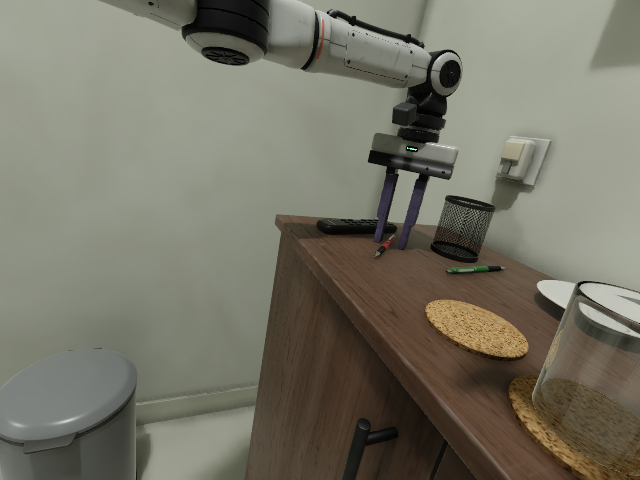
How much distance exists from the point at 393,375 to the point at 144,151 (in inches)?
29.61

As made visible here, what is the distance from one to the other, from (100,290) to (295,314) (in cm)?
61.0

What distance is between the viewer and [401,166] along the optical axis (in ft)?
1.664

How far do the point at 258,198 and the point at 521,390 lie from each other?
775mm

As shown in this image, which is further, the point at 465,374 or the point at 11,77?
the point at 11,77

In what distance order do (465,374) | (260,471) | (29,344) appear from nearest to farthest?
(465,374) → (260,471) → (29,344)

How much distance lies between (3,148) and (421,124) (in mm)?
828

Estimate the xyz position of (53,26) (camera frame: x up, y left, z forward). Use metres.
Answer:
(0.418, 0.522, 0.637)

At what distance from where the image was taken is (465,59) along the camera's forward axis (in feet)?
2.508

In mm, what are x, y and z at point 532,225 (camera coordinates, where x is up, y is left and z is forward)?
(27, -396, 607)

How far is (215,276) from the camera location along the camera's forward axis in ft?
3.114

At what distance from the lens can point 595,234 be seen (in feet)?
1.693

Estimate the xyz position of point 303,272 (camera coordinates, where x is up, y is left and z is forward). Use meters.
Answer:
(-0.052, 0.026, 0.516)

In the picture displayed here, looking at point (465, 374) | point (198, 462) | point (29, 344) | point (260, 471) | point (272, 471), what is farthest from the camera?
point (198, 462)

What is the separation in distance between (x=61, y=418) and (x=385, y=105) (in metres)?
1.053

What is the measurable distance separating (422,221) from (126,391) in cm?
81.0

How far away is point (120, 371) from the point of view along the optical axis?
736 millimetres

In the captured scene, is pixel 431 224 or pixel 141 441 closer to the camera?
pixel 431 224

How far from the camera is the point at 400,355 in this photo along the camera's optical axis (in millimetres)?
275

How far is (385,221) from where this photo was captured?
55.9 cm

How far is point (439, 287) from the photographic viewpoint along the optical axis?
0.428 m

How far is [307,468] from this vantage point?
18.63 inches
